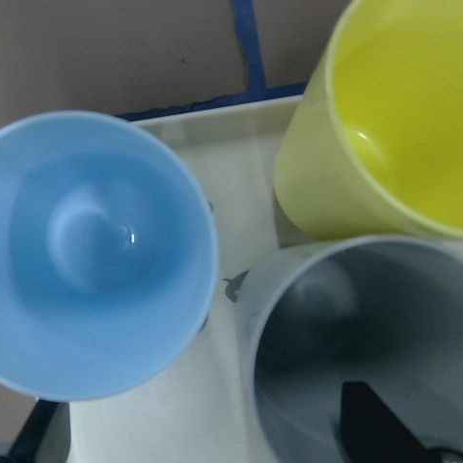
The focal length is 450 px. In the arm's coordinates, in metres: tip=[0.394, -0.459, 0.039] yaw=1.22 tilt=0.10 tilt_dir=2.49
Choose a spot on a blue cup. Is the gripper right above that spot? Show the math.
Blue cup: at (71, 250)
Spot straight below the gripper: (193, 359)
Offset right in the image ≈ -0.053 m
Offset up in the image ≈ 0.051 m
Image right, in the arm's axes = (cos(yaw), sin(yaw)) = (cos(1.22), sin(1.22)) = (0.344, 0.939)
Image up, in the arm's axes = (-sin(yaw), cos(yaw)) = (-0.939, 0.344)
Move = offset right × image right + offset up × image up = -0.053 × (0.344, 0.939) + 0.051 × (-0.939, 0.344) = (-0.066, -0.032) m
Target = tip + move = (0.394, -0.459) + (-0.066, -0.032) = (0.328, -0.491) m
Length of the move = √((-0.066)² + (-0.032)²) = 0.073 m
Lined up (within 0.02 m)? 0.073 ≥ 0.02, so no
